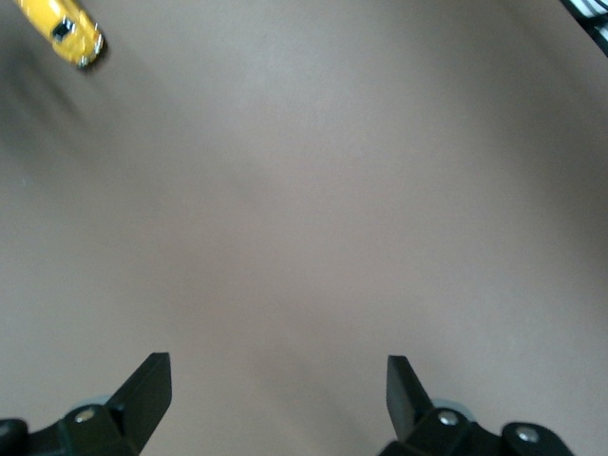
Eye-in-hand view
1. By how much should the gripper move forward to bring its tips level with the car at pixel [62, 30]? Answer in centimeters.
The car at pixel [62, 30]: 21.9 centimeters.
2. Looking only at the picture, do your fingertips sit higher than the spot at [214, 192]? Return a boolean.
False.
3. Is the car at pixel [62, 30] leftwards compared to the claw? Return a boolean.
true
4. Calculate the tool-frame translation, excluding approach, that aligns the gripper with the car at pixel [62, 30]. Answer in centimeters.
You'd move 22.4 centimeters left and 22.9 centimeters up.
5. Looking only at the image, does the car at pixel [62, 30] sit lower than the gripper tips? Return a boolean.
False.
